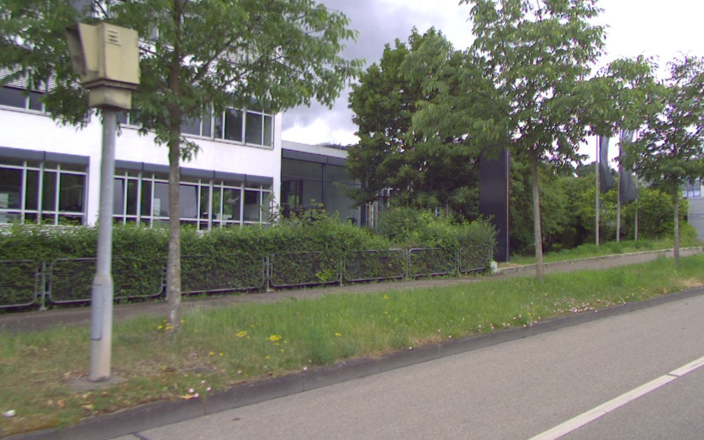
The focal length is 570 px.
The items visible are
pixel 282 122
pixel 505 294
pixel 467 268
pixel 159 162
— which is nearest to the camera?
pixel 505 294

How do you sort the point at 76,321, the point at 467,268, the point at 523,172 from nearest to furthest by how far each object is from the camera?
the point at 76,321 < the point at 467,268 < the point at 523,172

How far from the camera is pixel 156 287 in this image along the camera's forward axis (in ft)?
38.8

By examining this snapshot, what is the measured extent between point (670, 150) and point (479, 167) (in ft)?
28.2

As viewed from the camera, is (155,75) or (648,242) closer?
(155,75)

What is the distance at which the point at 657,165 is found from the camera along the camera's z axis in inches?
708

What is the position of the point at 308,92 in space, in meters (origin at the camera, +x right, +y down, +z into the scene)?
(-0.52, -1.44, 6.72)

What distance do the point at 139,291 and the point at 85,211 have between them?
12727mm

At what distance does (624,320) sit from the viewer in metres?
9.09

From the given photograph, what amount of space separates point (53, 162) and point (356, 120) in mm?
12891

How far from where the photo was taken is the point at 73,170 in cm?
2623

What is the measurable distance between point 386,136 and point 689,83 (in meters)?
10.9

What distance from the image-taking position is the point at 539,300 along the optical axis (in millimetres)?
9551

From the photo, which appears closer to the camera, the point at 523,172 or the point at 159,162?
the point at 159,162

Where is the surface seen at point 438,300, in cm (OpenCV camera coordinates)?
(134, 121, 906)

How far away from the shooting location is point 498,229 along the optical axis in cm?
2014

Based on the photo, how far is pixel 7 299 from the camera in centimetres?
980

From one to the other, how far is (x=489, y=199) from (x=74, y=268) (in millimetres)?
15882

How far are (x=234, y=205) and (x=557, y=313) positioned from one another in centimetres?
2434

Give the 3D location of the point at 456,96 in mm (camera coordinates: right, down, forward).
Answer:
(2242, -2560, 12446)

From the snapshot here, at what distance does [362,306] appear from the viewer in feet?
28.3

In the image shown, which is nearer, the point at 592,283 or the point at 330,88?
the point at 330,88

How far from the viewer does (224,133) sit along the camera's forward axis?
1056 inches
